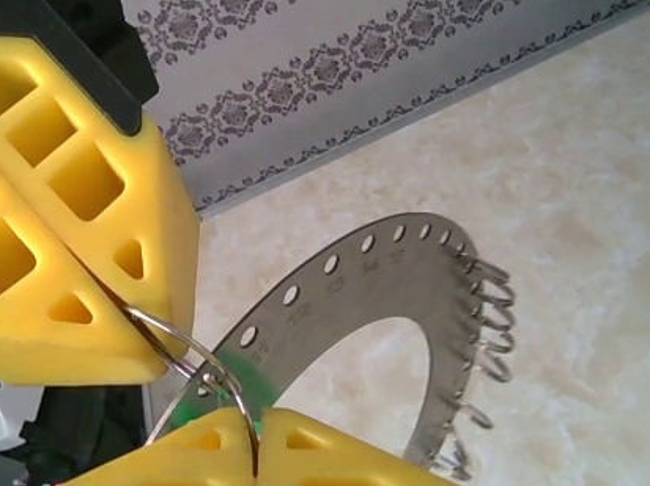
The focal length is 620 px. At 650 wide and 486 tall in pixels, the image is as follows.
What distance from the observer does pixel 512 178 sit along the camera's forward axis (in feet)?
2.100

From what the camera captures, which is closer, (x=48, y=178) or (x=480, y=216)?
(x=48, y=178)

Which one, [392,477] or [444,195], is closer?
[392,477]

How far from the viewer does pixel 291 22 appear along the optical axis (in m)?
0.660

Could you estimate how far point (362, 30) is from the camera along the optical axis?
696 millimetres

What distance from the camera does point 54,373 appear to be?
102 mm

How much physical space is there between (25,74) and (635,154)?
618 mm

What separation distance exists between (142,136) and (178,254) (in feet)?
0.069

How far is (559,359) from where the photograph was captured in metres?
0.526

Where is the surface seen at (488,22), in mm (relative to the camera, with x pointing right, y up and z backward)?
(192, 261, -742)

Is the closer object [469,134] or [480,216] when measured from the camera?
[480,216]

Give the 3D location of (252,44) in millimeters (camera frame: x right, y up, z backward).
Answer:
(-79, 217, -664)

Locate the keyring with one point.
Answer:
(381, 279)

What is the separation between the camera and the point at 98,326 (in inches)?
3.66

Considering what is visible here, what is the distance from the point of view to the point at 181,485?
0.071 m

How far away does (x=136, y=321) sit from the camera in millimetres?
97

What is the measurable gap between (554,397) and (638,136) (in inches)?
10.93

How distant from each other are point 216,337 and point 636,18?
1.899 ft
